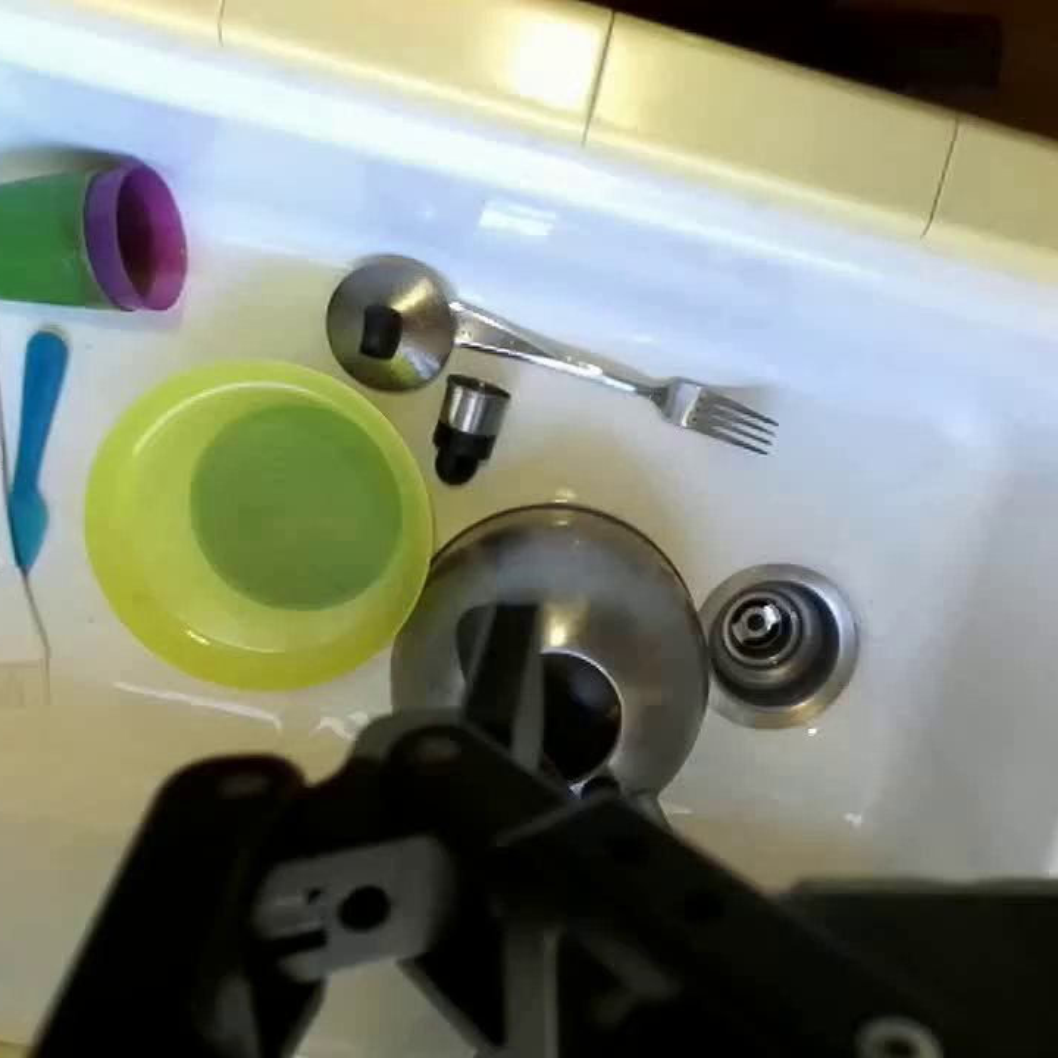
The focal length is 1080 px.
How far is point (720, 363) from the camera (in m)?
0.644
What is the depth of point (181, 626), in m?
0.598
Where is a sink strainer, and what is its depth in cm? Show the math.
Position in the image: (773, 614)
Endpoints: (770, 565), (793, 725)
Size in the image = √((793 - 770)² + (725 - 565)²) = 162 px
Actual size ≈ 10.9 cm
Distance = focal length · actual size / size in the image = 1080 · 10.9 / 162 = 72.7 cm
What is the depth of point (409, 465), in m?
0.585
